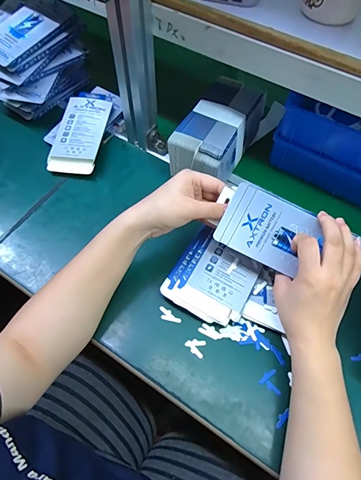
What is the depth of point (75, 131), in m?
0.569
